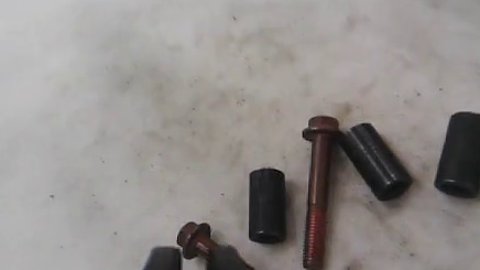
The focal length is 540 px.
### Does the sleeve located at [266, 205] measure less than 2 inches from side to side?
yep

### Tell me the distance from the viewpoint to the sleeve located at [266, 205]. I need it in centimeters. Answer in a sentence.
The distance between the lens and the sleeve located at [266, 205] is 25.8 centimeters.

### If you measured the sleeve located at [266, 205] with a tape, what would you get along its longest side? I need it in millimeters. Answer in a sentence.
Measured end to end, the sleeve located at [266, 205] is approximately 37 millimeters.

